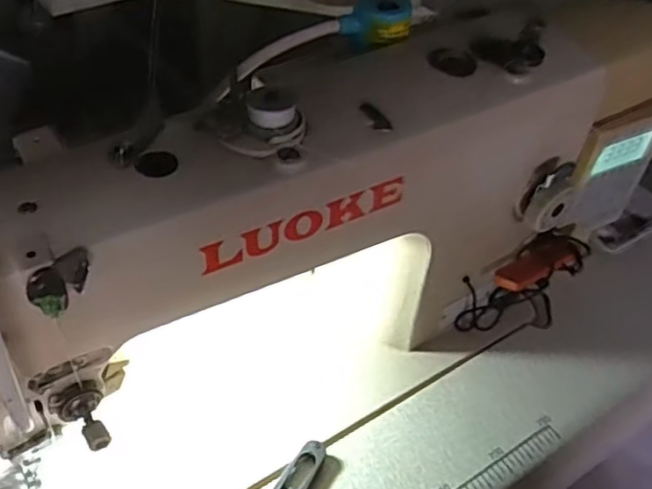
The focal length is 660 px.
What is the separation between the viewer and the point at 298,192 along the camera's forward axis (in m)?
0.34

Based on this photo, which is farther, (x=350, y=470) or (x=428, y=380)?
(x=428, y=380)

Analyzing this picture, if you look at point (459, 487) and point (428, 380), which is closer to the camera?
point (459, 487)

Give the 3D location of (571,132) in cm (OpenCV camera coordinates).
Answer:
(16.8, -7.7, 47.0)

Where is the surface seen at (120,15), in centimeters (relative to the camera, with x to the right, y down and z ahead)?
(-61.0, -67.8, 194.3)

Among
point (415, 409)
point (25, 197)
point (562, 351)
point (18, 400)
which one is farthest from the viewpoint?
point (562, 351)

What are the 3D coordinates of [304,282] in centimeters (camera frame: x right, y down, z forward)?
(-1.9, 3.4, 58.6)

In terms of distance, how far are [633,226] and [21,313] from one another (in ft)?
2.00

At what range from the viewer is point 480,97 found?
1.274ft

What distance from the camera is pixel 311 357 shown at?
1.777 feet

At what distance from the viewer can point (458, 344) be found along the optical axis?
0.55m

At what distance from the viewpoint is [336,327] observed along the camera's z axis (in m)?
0.56

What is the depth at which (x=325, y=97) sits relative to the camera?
0.37 meters

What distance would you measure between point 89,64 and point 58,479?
177.3cm

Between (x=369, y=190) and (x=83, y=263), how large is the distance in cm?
16.1

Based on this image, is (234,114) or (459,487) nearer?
(234,114)

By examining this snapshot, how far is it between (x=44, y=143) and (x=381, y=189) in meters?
0.18

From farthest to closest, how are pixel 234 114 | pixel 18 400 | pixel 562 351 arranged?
pixel 562 351 > pixel 234 114 > pixel 18 400

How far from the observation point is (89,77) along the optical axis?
1979 millimetres

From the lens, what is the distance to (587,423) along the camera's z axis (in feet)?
1.69

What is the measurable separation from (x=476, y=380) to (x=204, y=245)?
285mm

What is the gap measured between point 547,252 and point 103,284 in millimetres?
348

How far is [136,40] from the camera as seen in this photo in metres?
1.95
